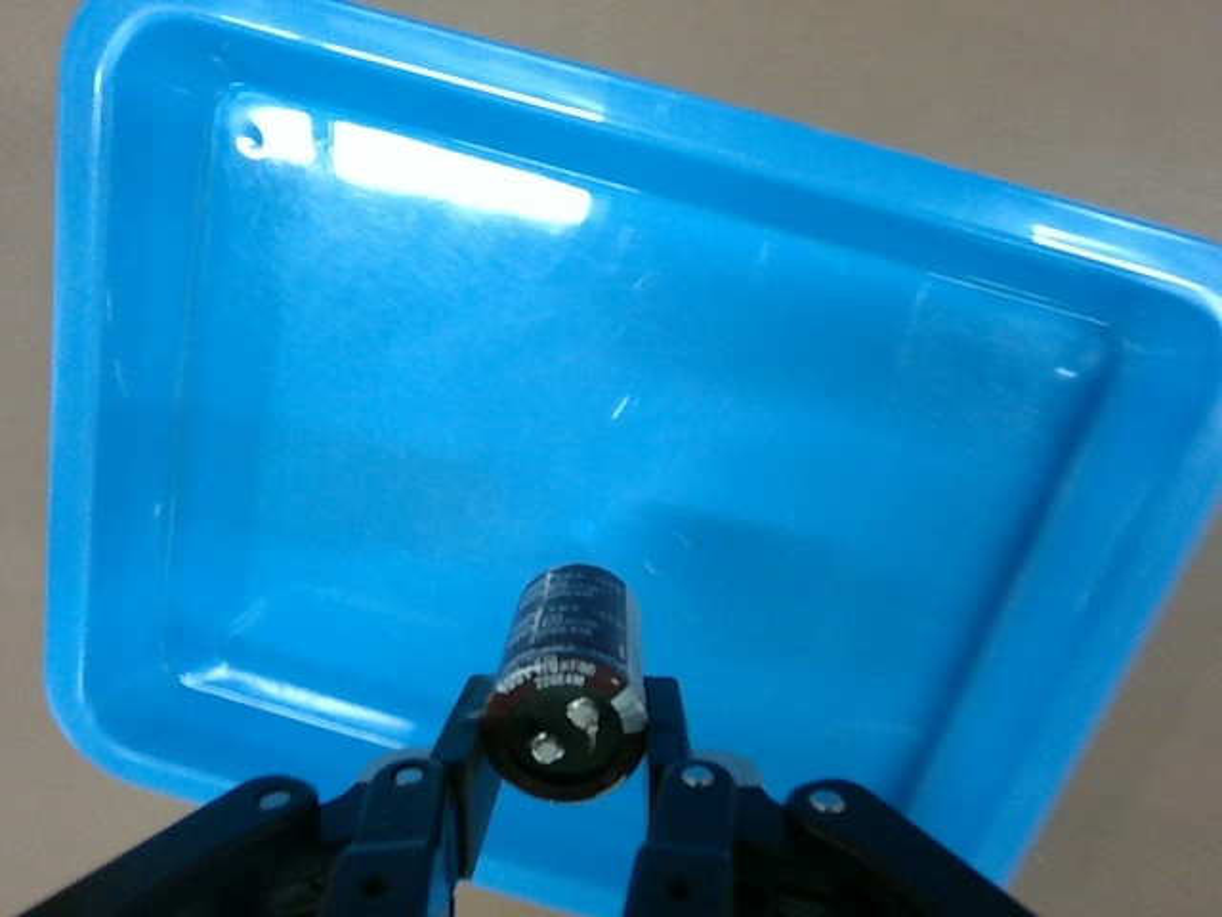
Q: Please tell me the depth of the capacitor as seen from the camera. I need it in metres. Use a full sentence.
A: The distance from the camera to the capacitor is 0.133 m.
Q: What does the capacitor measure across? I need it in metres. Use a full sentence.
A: Side to side, the width of the capacitor is about 0.028 m.
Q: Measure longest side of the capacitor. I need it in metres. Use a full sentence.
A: End to end, the capacitor spans about 0.049 m.
